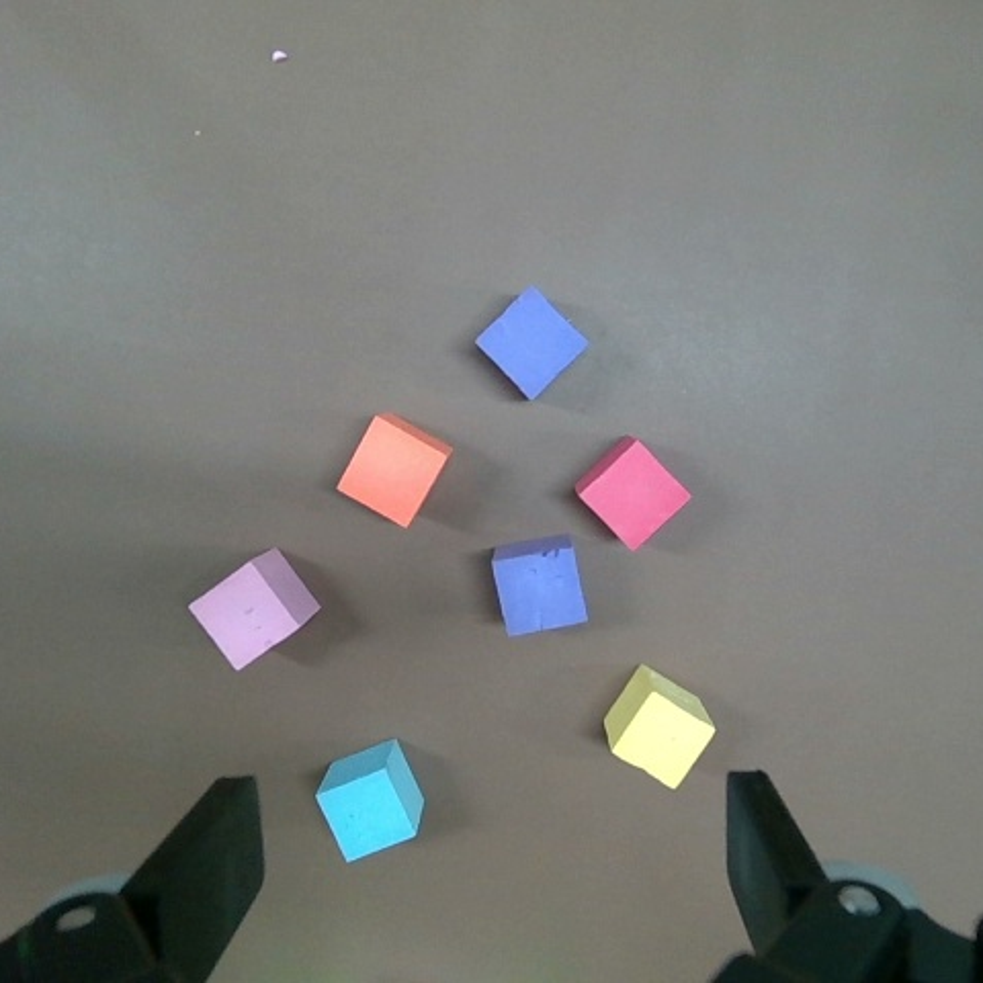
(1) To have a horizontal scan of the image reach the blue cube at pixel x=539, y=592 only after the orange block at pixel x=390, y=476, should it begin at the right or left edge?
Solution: left
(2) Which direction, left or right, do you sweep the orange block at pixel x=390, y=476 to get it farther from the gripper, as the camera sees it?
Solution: left
